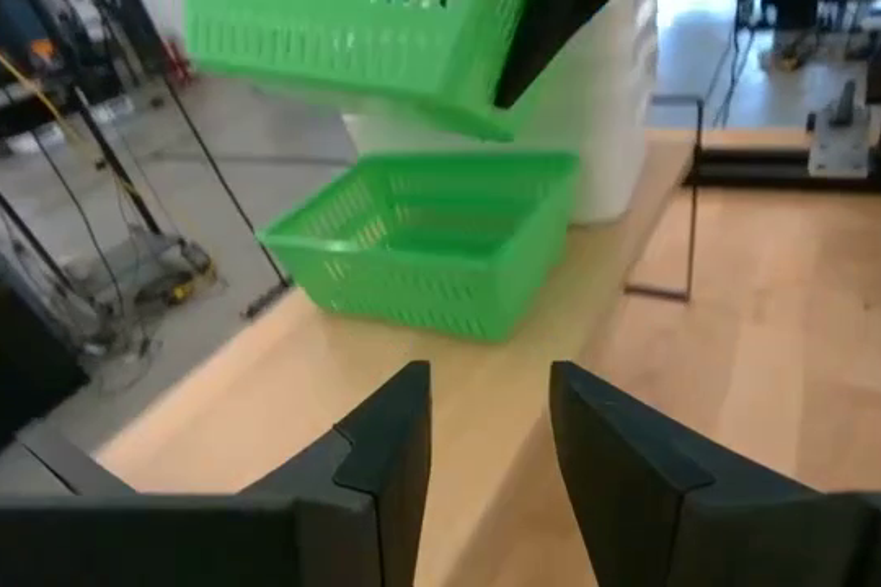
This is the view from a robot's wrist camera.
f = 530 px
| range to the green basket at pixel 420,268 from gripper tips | 136 millimeters |
